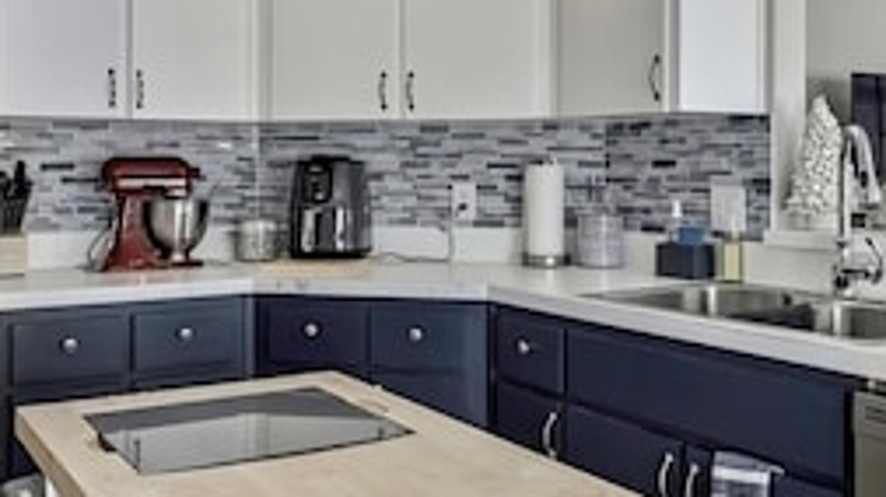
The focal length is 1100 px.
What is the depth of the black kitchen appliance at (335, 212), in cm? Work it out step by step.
Opposite edges: (330, 155), (330, 258)
Real size ≈ 34.7 cm
Apparent size = 258 − 155 = 103 px
Distance from the camera = focal length × real size / apparent size = 1100 × 34.7 / 103 = 370.6 cm
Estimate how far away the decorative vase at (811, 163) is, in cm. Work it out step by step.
Opposite edges: (819, 94), (811, 229)
Real size ≈ 36.8 cm
Apparent size = √((819 − 811)² + (229 − 94)²) = 135 px
Distance from the camera = focal length × real size / apparent size = 1100 × 36.8 / 135 = 299.9 cm
